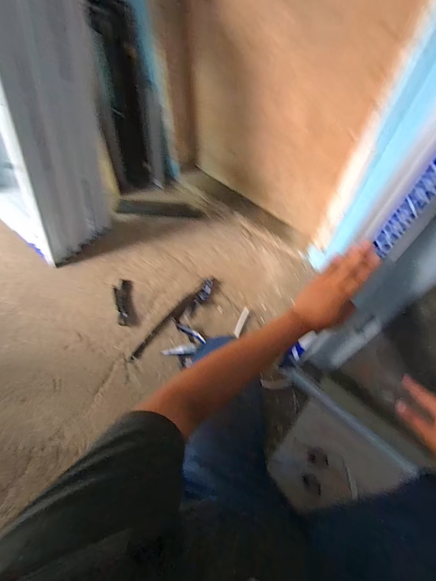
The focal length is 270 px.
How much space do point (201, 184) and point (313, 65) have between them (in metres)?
0.64

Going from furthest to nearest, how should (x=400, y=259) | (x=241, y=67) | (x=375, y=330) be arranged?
(x=241, y=67)
(x=375, y=330)
(x=400, y=259)

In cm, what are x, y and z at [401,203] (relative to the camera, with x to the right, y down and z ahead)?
(27.6, -13.1, 41.2)

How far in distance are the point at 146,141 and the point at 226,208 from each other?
0.43 metres

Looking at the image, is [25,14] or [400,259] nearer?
[400,259]

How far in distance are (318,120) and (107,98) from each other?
2.417ft

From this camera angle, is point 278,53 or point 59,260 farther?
point 59,260

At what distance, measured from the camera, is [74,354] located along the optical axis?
88.8 centimetres

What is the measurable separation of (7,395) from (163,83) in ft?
3.73

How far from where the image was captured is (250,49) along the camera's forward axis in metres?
0.75

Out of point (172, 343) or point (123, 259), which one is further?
point (123, 259)

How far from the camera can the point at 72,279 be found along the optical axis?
1.01 m

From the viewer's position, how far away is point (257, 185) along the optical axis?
1091 millimetres

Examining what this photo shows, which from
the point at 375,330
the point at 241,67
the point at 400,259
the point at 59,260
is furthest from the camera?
the point at 59,260

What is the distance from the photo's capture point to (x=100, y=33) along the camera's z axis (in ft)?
2.71

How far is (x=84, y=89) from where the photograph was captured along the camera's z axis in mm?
851

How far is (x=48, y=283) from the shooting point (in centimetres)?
99.8

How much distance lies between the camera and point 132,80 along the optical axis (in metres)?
1.00

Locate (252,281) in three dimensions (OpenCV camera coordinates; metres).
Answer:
(0.129, -0.035, 1.024)

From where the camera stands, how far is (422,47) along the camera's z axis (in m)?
0.46

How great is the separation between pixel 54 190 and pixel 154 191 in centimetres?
43.7

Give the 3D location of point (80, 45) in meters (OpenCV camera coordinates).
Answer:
(-0.391, -0.697, 0.778)

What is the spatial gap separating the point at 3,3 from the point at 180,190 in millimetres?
732
